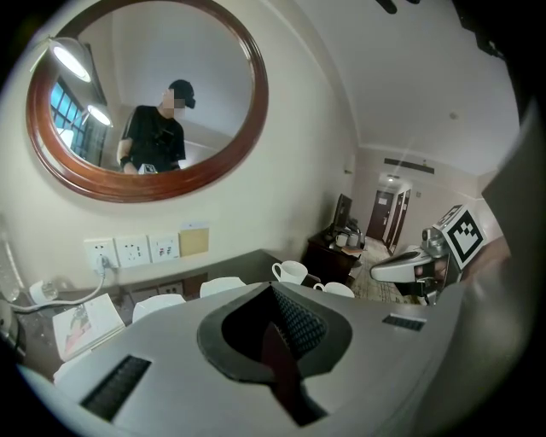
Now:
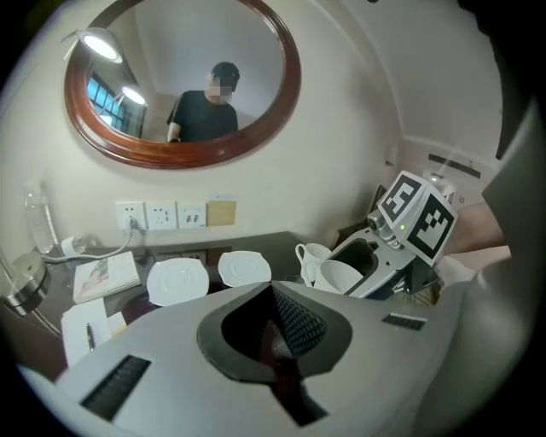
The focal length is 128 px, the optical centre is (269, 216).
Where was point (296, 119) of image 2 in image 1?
[263, 142]
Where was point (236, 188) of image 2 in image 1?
[208, 214]
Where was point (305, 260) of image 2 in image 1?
[283, 279]
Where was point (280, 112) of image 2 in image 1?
[248, 136]
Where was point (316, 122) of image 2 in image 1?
[281, 143]
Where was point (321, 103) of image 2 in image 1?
[286, 125]
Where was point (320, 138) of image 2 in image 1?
[285, 158]
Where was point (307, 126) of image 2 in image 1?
[273, 148]
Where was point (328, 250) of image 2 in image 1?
[303, 266]
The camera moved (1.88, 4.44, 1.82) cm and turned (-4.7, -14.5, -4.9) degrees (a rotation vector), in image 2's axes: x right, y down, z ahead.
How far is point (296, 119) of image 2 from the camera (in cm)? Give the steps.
Match in image 1: (263, 142)
Lens distortion: too large to triangulate
Estimated depth ≈ 45.6 cm
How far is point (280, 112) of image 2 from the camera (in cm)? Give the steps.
Match in image 1: (248, 136)
Lens distortion: too large to triangulate
Estimated depth ≈ 39.5 cm
